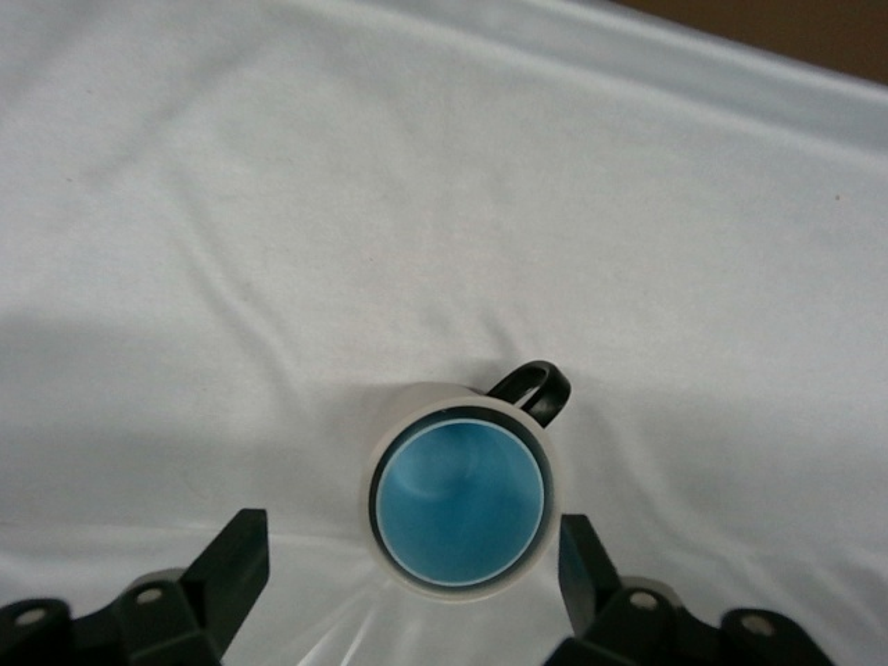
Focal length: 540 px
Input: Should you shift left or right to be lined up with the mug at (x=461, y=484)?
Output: right
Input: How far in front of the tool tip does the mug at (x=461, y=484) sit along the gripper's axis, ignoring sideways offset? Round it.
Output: 14 cm
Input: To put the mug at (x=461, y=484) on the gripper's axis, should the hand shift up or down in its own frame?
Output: down
